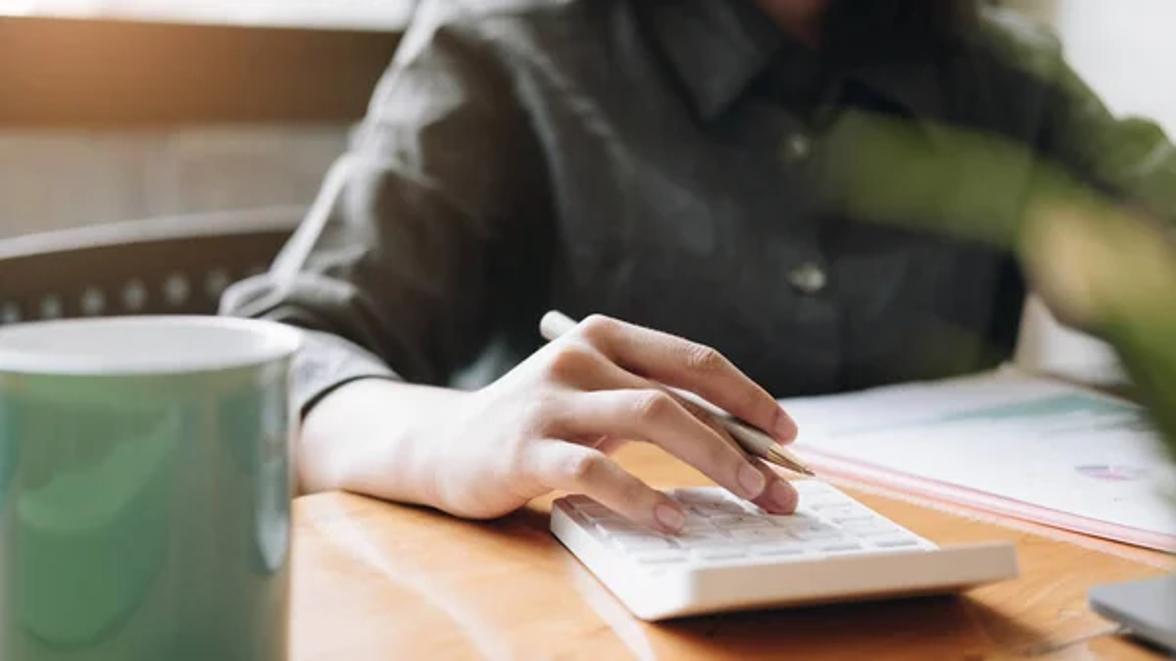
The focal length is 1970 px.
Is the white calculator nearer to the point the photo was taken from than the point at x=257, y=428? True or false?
false
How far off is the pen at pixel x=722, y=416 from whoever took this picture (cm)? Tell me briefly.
Roughly 77.0 centimetres.
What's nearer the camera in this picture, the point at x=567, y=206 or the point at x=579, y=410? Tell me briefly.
Looks like the point at x=579, y=410.
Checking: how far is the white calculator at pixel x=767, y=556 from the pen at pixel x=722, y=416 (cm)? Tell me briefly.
9.6 centimetres or so.
